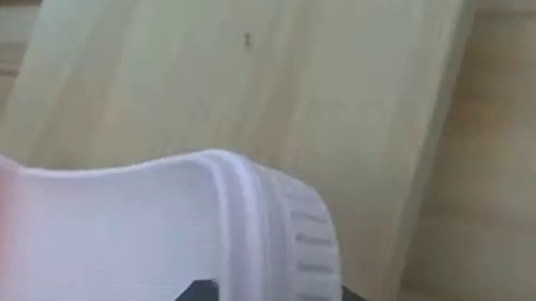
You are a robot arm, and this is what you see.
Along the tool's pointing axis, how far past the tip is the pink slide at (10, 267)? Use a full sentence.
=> The approach depth from the fingertips to the pink slide at (10, 267) is about 66 mm.
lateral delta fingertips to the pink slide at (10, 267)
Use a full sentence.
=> The horizontal offset in the image from the tool tip to the pink slide at (10, 267) is 83 mm left.
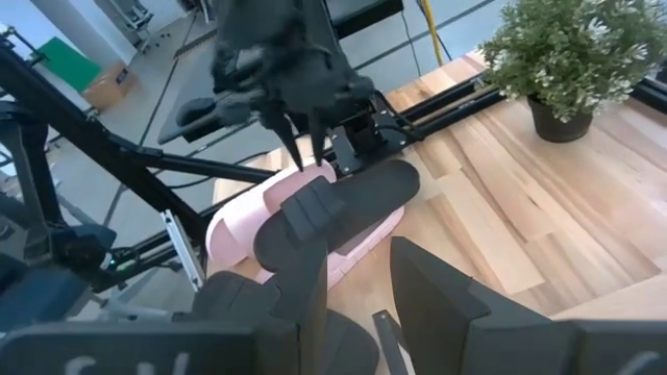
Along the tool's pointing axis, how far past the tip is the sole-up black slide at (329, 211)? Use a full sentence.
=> The approach depth from the fingertips to the sole-up black slide at (329, 211) is about 297 mm.
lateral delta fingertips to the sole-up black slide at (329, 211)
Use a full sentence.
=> The horizontal offset in the image from the tool tip to the sole-up black slide at (329, 211) is 12 mm left.
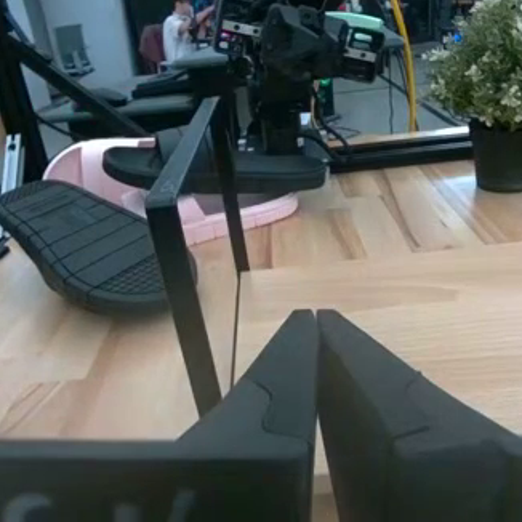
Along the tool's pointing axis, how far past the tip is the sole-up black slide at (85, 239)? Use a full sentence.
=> The approach depth from the fingertips to the sole-up black slide at (85, 239) is about 343 mm.
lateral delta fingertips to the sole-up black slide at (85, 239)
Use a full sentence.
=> The horizontal offset in the image from the tool tip to the sole-up black slide at (85, 239) is 179 mm left.
